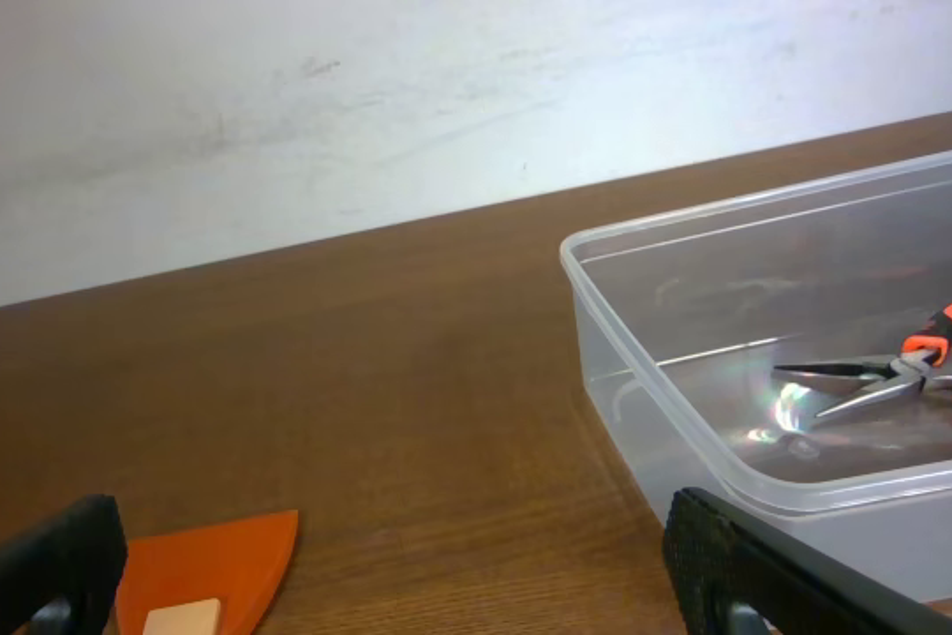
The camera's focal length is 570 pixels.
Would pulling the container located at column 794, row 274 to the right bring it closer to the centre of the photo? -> no
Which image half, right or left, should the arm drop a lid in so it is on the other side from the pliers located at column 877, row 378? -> left
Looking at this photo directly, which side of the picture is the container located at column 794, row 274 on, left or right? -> right
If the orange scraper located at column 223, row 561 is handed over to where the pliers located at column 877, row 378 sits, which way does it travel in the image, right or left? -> right
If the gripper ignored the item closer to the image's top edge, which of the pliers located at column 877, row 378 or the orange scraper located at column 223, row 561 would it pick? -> the orange scraper
